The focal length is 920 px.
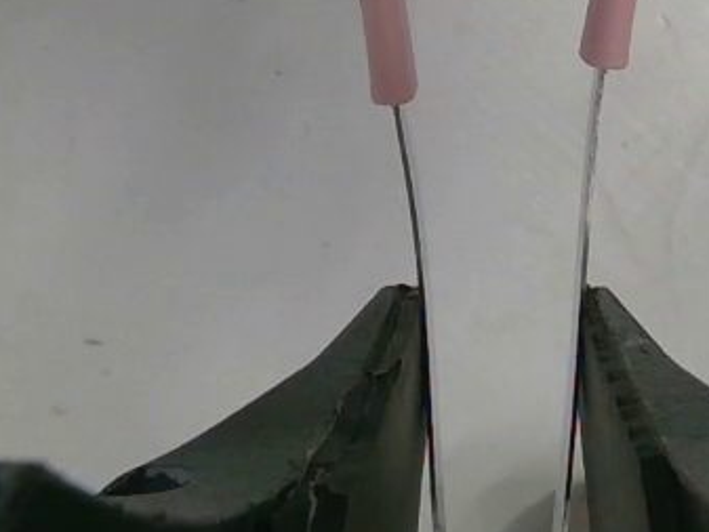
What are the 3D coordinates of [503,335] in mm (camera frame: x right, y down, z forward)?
(52, 24, 313)

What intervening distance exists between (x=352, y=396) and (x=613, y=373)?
0.029 metres

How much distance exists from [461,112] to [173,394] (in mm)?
148

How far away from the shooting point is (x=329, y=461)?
3.22 inches

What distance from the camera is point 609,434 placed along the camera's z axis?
0.313ft

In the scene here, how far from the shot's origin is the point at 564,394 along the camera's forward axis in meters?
0.324

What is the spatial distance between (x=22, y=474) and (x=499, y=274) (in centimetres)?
26.9

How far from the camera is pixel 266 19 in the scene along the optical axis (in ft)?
0.853

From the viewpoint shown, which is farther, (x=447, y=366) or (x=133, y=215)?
(x=447, y=366)

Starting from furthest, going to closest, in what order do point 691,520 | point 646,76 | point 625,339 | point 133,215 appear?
point 133,215 > point 646,76 > point 625,339 > point 691,520

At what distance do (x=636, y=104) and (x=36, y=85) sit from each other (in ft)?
0.574

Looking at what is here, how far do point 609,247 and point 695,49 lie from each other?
2.79 inches

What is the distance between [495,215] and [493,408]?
8.1 cm

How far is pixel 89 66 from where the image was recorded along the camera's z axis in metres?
0.274

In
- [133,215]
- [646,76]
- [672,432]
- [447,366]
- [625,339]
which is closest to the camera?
[672,432]

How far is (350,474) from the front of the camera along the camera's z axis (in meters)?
0.080

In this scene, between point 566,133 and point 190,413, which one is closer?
point 566,133

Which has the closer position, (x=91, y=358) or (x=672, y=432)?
(x=672, y=432)

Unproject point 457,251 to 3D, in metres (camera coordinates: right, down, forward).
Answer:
(0.034, -0.005, 0.296)

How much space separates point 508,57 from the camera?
0.258 m

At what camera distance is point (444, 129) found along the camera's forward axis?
0.273 m

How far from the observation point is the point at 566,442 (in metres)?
0.337

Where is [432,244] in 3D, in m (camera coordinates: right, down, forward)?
(0.026, -0.007, 0.296)
